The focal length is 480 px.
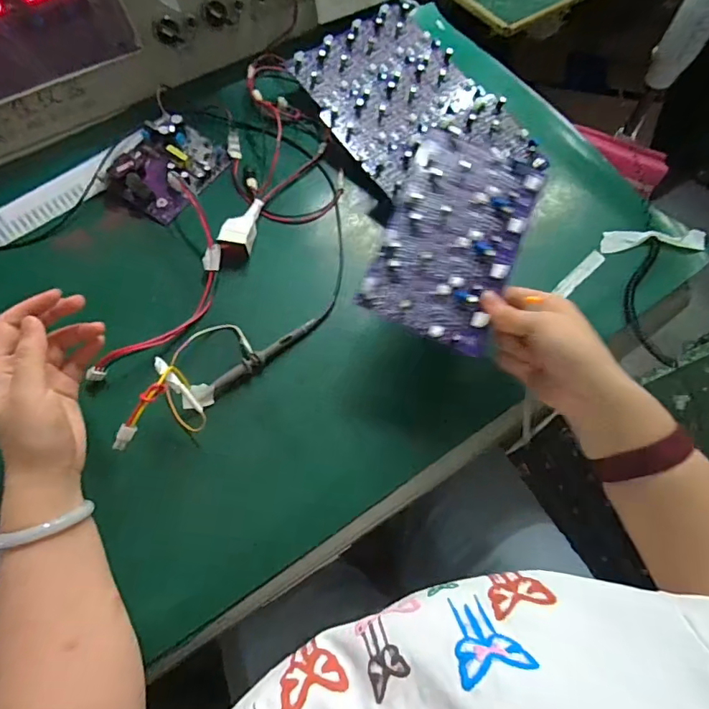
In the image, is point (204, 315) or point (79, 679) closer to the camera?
point (79, 679)

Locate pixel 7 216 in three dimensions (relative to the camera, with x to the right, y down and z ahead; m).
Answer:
(-0.378, -0.150, 0.520)

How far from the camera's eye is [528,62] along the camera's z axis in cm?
120.0

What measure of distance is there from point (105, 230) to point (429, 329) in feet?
1.262

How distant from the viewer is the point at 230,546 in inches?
16.42

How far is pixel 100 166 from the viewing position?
0.539 metres

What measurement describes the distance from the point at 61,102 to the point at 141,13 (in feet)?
0.429

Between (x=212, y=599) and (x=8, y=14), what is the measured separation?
58.1 centimetres

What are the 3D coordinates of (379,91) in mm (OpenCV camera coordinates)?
(29, -309, 562)

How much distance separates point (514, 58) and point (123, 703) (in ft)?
4.755

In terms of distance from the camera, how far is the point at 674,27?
2.697ft

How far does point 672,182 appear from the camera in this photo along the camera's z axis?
1468 mm

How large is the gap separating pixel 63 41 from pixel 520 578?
0.650m

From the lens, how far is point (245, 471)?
0.439 meters

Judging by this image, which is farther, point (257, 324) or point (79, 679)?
point (257, 324)

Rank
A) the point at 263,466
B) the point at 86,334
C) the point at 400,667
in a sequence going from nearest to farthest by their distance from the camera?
the point at 400,667 → the point at 86,334 → the point at 263,466

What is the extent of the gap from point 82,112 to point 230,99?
170 millimetres

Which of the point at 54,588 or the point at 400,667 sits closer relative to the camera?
the point at 400,667

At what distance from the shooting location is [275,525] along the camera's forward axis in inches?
16.99

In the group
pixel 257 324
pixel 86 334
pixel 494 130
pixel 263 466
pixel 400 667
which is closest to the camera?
pixel 400 667

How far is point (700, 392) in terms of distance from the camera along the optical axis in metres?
0.758

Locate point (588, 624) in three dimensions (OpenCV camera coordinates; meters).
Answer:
(0.123, 0.141, 0.250)

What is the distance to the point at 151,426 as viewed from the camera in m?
0.430
